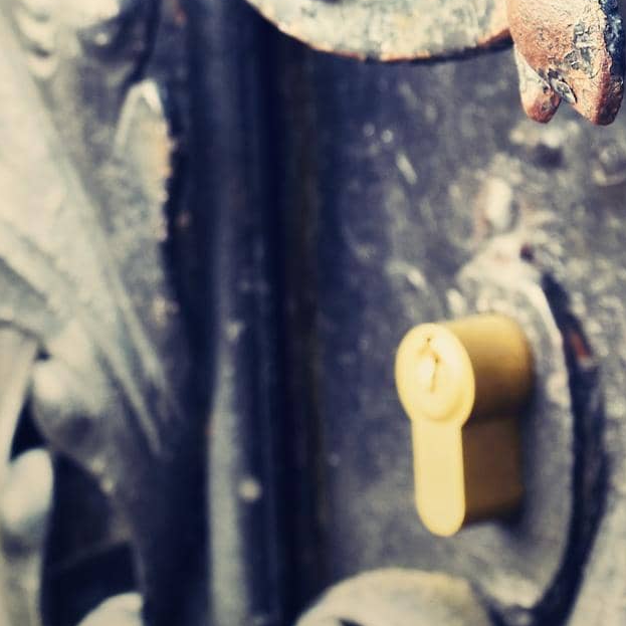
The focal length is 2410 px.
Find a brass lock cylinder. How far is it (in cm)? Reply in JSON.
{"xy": [466, 416], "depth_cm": 39.3}
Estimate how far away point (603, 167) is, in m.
0.402
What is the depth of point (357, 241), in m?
0.448
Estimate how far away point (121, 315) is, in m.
0.437
